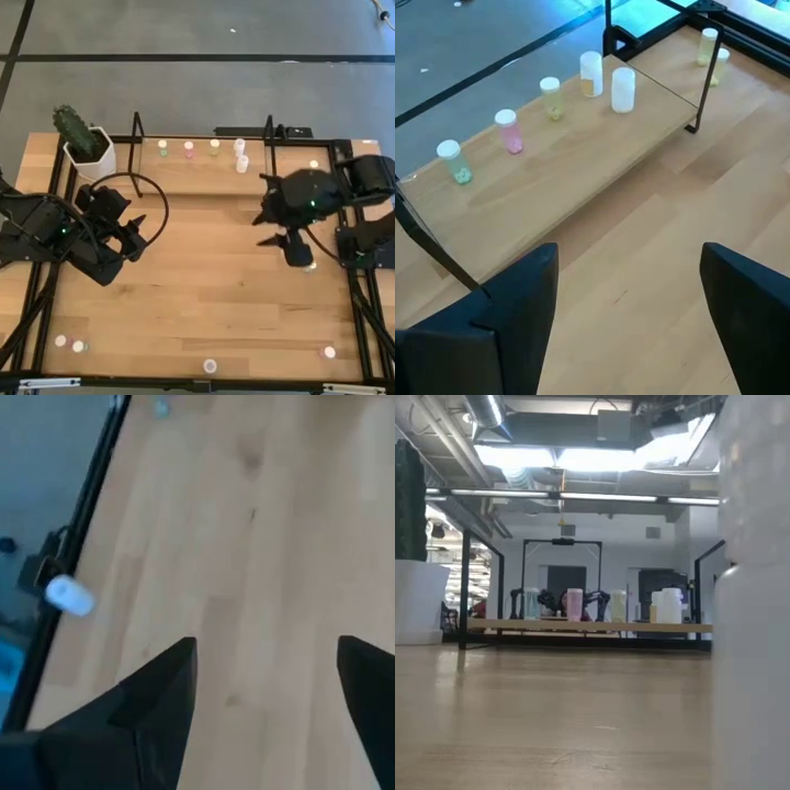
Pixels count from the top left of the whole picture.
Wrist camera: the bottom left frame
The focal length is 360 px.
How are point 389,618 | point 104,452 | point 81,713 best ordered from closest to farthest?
1. point 81,713
2. point 389,618
3. point 104,452

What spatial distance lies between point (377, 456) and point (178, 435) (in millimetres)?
304

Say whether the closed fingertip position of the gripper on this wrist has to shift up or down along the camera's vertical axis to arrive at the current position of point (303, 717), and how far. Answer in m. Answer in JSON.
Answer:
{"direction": "down", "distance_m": 0.125}

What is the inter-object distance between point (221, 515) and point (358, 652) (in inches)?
16.96

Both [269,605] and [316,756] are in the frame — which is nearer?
[316,756]

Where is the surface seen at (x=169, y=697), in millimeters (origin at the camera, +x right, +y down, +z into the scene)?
(-5, 21, 73)

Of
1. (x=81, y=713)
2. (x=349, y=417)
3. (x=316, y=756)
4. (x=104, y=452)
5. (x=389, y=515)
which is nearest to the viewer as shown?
(x=81, y=713)

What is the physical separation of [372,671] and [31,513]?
1.780 m

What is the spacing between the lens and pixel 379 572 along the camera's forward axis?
43.1 cm

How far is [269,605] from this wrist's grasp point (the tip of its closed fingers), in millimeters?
345

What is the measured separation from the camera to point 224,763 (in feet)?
1.300

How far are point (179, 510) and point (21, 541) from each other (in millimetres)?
1308

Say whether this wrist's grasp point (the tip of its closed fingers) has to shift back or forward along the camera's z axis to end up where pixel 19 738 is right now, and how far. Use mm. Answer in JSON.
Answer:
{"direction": "back", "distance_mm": 71}

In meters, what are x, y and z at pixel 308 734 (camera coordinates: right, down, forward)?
(0.126, 0.159, 0.388)

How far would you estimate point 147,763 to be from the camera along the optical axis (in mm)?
63

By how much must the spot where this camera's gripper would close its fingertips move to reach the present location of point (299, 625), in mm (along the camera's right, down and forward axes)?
(103, 24, 322)

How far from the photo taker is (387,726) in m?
0.075

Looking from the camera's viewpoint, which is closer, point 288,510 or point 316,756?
point 316,756

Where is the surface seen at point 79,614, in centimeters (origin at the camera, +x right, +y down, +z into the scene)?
(-15.0, 2.7, 47.9)

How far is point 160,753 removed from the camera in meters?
0.070

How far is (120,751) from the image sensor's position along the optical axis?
5.2 cm

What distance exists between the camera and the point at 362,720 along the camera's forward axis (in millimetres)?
87

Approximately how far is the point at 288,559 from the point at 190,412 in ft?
0.995

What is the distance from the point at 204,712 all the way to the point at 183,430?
42.4 centimetres

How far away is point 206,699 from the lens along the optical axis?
423 millimetres

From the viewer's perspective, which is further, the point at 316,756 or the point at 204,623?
the point at 204,623

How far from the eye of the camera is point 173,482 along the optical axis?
21.06 inches
